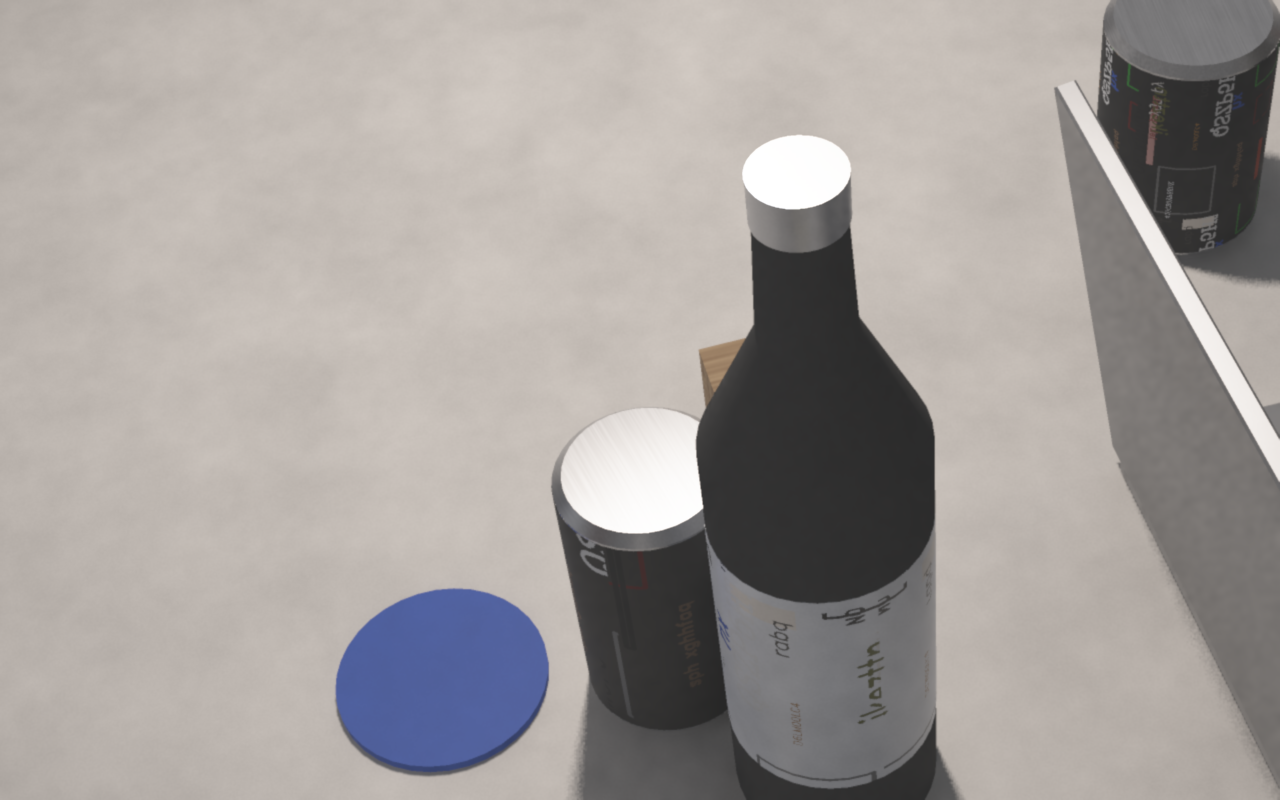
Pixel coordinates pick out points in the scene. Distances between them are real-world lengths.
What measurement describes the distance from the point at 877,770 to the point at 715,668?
0.080m

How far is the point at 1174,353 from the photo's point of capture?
725 millimetres

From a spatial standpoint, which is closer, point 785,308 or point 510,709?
point 785,308

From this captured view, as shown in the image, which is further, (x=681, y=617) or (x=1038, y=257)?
(x=1038, y=257)

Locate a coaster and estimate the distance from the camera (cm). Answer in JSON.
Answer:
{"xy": [442, 680], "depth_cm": 88.3}

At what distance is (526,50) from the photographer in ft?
3.762

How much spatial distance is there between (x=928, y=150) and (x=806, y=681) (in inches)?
15.58

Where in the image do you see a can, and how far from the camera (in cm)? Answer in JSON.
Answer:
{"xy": [1191, 109], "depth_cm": 93.4}

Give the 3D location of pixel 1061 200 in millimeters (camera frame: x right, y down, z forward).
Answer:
(196, -93, 1034)

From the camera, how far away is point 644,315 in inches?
39.83

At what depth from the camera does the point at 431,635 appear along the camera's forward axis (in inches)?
35.37

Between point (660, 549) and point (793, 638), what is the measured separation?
0.068 meters

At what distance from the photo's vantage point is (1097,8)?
1123mm

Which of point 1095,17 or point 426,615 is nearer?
point 426,615

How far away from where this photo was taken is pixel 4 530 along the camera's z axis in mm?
965

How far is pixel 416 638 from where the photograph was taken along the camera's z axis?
89.8 cm

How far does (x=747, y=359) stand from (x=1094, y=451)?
305mm

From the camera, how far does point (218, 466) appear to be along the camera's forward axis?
977 millimetres

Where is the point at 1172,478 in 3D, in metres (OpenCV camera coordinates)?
(0.194, 0.029, 0.810)
